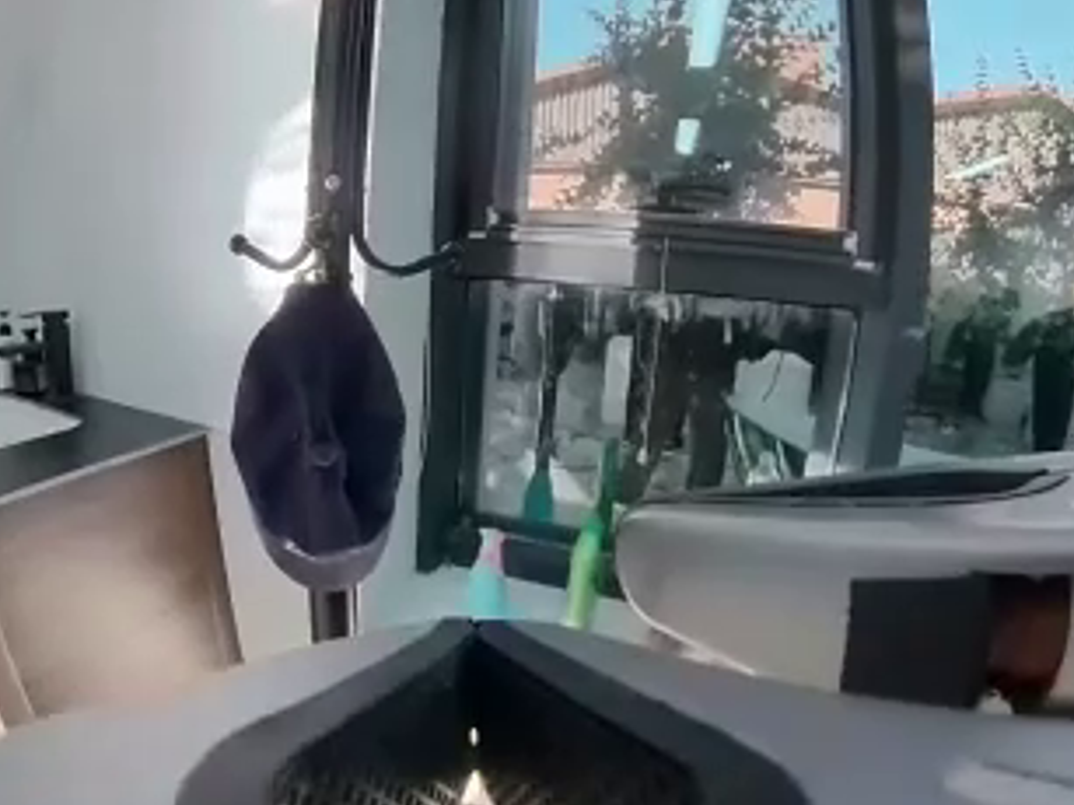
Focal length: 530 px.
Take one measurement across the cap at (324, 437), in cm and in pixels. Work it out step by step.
Actual size ≈ 12.5 cm
Endpoints: (232, 437), (404, 437)
Apparent size = 404 - 232 = 172 px
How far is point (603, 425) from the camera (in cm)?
105.9
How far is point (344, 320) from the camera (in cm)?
34.7
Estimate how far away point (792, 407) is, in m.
0.905
